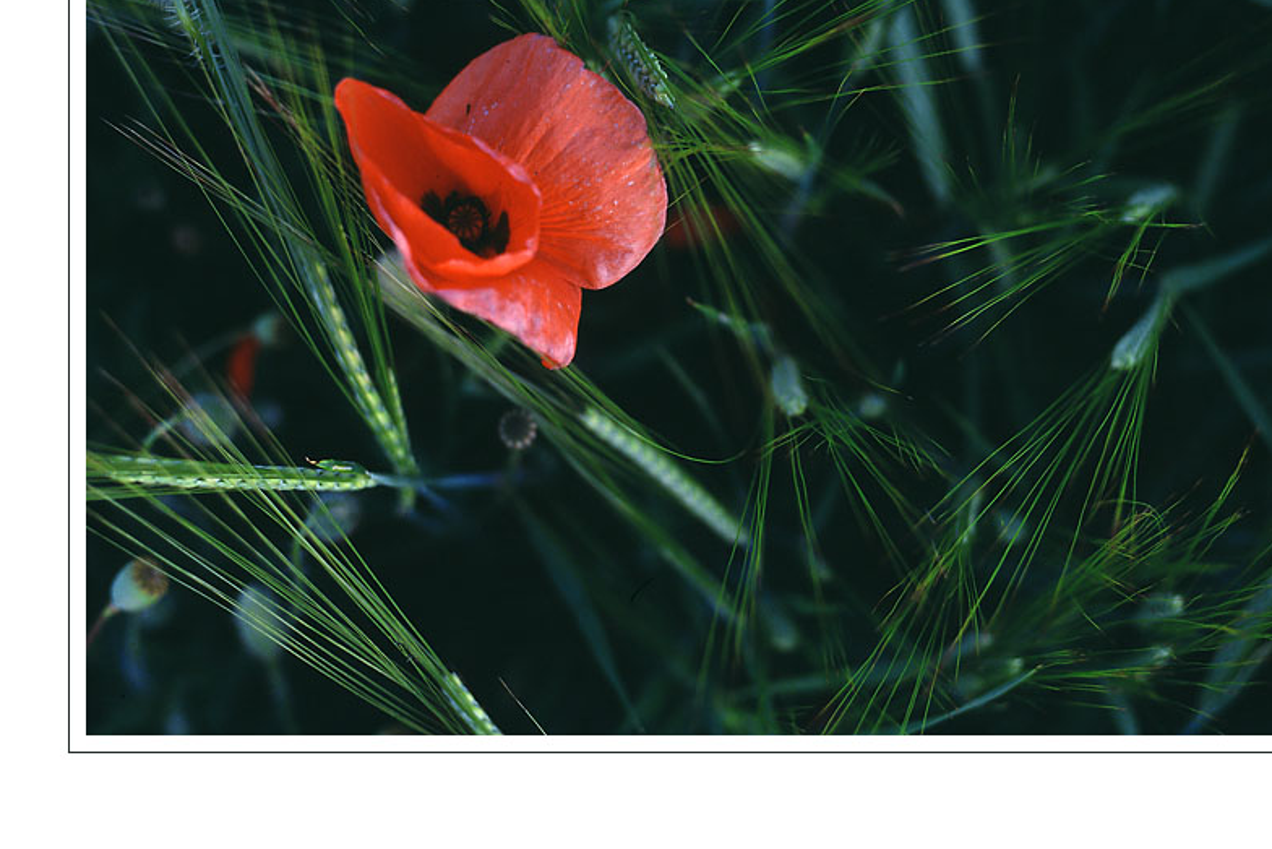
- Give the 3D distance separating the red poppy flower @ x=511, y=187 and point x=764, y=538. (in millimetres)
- 87 mm
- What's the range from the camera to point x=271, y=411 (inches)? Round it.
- 9 in
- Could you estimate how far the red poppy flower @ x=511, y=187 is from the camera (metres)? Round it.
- 0.20 m
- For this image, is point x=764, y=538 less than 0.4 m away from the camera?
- Yes
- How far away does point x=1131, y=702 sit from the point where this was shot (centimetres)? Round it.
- 23 cm
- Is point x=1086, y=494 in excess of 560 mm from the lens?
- No
